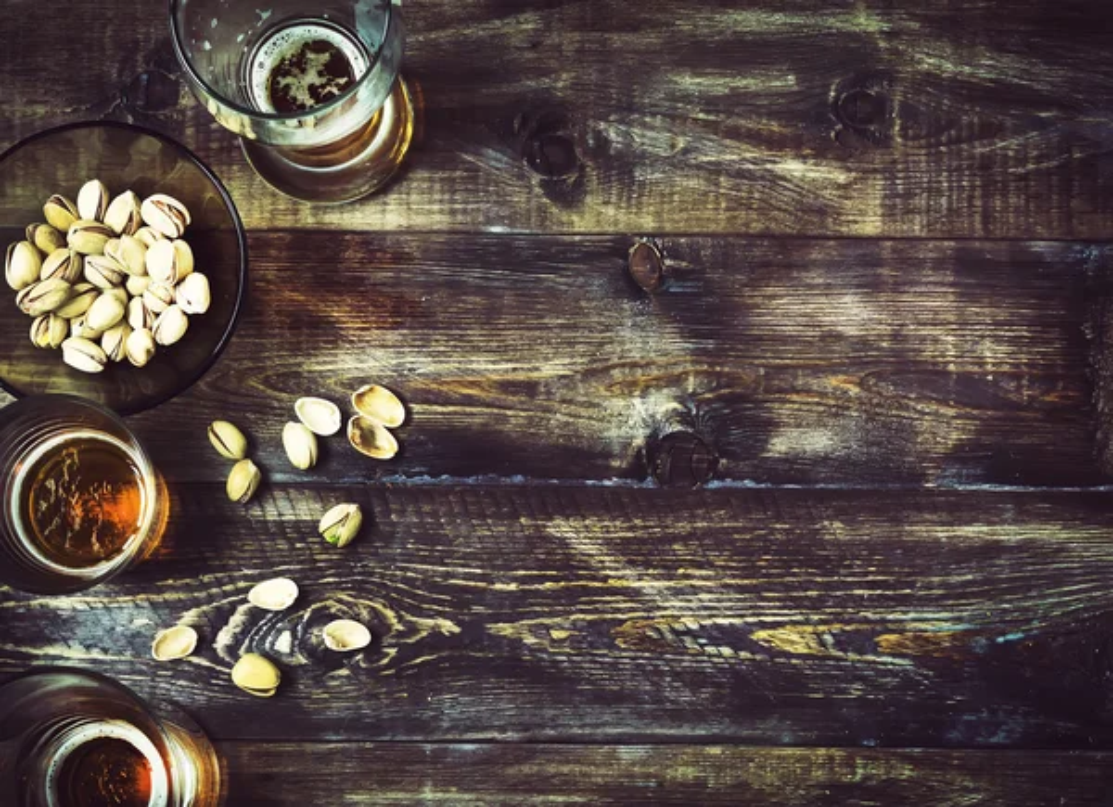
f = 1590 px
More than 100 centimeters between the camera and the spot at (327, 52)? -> No.
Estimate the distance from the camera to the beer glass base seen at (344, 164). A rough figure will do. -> About 76 centimeters.
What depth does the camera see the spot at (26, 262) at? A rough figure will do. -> About 75 centimeters.
